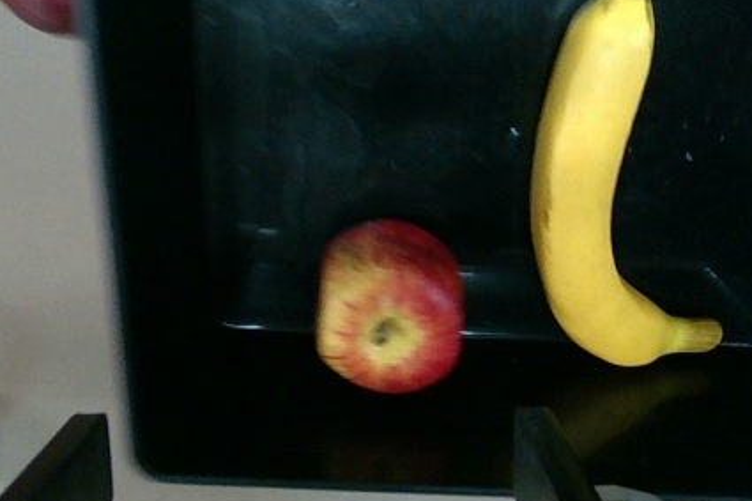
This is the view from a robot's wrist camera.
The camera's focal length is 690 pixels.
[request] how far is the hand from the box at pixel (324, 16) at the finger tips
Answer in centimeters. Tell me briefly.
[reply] About 19.7 cm straight-line.
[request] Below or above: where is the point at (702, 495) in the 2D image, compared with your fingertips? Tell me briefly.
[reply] The point at (702, 495) appears below the fingertips in the 2D image.
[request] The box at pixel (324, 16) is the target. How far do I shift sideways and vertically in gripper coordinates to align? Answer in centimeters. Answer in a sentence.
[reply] Shift 0.6 cm left and 11.7 cm up.
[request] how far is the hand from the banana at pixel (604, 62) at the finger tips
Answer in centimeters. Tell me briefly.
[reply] About 19.0 cm straight-line.
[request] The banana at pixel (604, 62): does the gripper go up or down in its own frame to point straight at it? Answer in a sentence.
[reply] It's up in the gripper's frame.
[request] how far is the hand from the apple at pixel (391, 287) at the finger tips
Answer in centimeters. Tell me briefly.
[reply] About 12.5 cm straight-line.
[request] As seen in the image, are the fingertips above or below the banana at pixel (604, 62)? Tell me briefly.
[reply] The fingertips appear below the banana at pixel (604, 62) in the image.
